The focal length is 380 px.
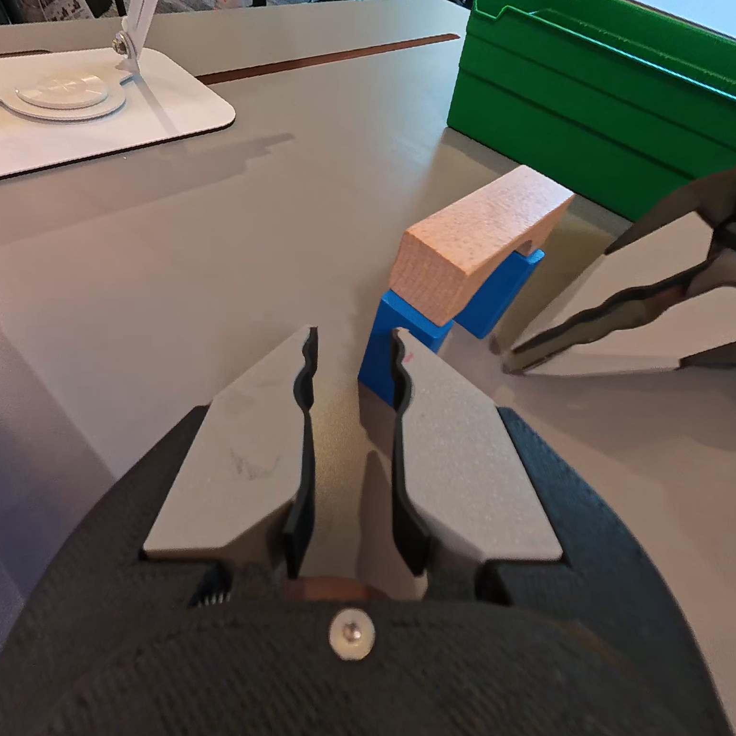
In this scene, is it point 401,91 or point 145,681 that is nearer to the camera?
point 145,681

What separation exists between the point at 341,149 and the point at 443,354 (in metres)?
0.23

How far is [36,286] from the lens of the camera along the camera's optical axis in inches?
7.95

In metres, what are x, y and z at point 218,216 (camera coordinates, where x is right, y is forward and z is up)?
(-0.104, 0.261, 0.104)

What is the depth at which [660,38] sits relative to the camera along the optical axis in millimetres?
410

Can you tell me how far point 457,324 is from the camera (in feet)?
0.80

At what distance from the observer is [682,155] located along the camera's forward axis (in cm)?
30.5

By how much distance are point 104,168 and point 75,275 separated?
0.11 m

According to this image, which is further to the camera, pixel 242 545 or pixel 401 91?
pixel 401 91

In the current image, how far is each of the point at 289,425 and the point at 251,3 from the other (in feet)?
12.02

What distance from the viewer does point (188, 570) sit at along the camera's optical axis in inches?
2.36

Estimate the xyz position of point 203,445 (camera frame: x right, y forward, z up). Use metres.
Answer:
(-0.036, 0.082, -0.017)

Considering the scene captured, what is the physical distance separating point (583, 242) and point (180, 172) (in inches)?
12.75

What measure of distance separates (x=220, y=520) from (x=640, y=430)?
239 mm

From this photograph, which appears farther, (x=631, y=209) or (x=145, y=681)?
(x=631, y=209)

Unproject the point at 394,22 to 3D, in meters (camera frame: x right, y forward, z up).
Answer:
(0.039, 0.578, 0.520)

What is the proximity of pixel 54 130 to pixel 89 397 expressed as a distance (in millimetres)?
237

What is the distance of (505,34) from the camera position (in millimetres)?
322

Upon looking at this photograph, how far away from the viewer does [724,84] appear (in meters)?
0.40

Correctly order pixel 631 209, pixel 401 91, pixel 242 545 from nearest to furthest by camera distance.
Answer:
pixel 242 545, pixel 631 209, pixel 401 91

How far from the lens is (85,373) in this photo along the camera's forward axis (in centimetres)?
18.0

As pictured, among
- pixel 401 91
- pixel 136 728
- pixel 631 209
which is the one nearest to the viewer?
pixel 136 728

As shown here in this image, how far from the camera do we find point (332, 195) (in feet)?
0.98
